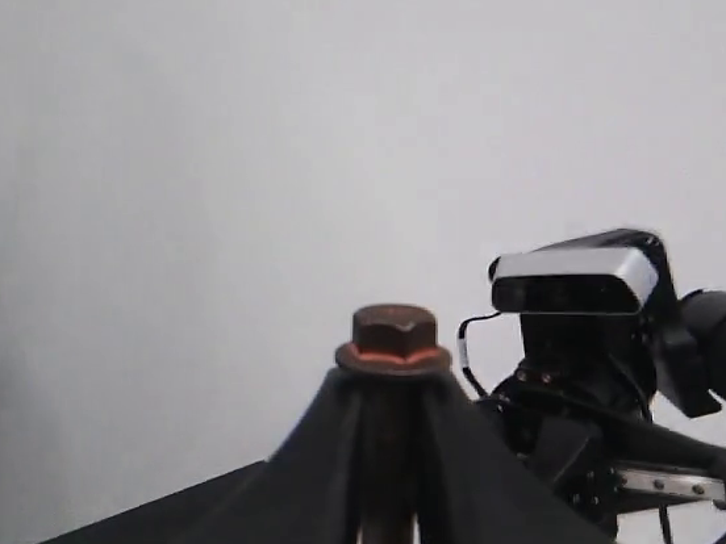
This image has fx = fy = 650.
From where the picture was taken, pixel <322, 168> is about 89 cm away.
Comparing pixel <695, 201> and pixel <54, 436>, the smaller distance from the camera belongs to pixel <695, 201>.
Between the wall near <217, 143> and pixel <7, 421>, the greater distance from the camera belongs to pixel <7, 421>.
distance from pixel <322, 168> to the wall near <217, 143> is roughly 19 cm
